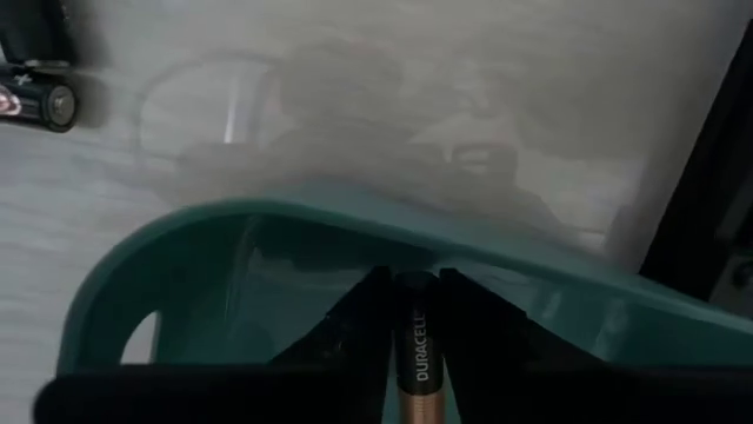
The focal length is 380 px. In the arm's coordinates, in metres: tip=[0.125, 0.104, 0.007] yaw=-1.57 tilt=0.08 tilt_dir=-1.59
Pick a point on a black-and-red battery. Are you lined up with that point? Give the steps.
Black-and-red battery: at (38, 94)
Going straight down, the gripper lands at: (416, 278)
Error right in the image: about -0.092 m
Error up in the image: about 0.051 m
Image right, in the arm's axes = (cos(yaw), sin(yaw)) = (cos(-1.57), sin(-1.57)) = (0.001, -1.000)
Image up, in the arm's axes = (-sin(yaw), cos(yaw)) = (1.000, 0.001)
Move = error right * image right + error up * image up = -0.092 * (0.001, -1.000) + 0.051 * (1.000, 0.001) = (0.051, 0.092) m
New position = tip + move = (0.125, 0.104) + (0.051, 0.092) = (0.176, 0.196) m
Distance to move = sqrt(0.051^2 + 0.092^2) = 0.105 m
Lined up (within 0.02 m)? 0.105 >= 0.02, so no
